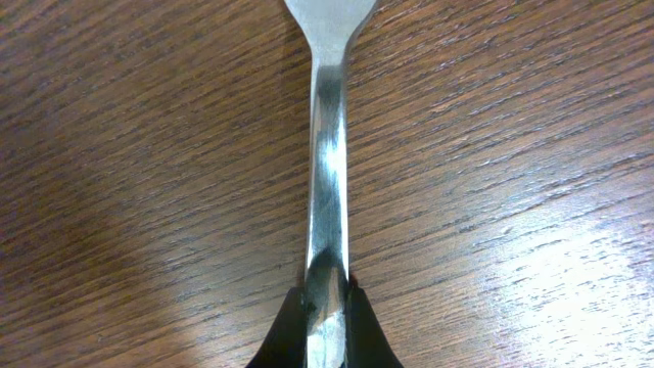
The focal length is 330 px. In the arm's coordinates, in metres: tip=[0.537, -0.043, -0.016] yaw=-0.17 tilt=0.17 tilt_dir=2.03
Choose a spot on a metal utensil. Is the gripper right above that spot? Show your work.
Metal utensil: pixel (327, 184)
Where the gripper would land: (323, 304)
Offset right in the image ≈ 0.001 m
Offset up in the image ≈ 0.037 m
Image right, in the arm's axes = (cos(yaw), sin(yaw)) = (cos(-0.17), sin(-0.17)) = (0.986, -0.169)
Image up, in the arm's axes = (-sin(yaw), cos(yaw)) = (0.169, 0.986)
Move = offset right * image right + offset up * image up = 0.001 * (0.986, -0.169) + 0.037 * (0.169, 0.986) = (0.007, 0.036) m
New position = tip + move = (0.537, -0.043) + (0.007, 0.036) = (0.544, -0.007) m
Distance to move = sqrt(0.007^2 + 0.036^2) = 0.037 m
Lined up (within 0.02 m)? 0.037 >= 0.02, so no
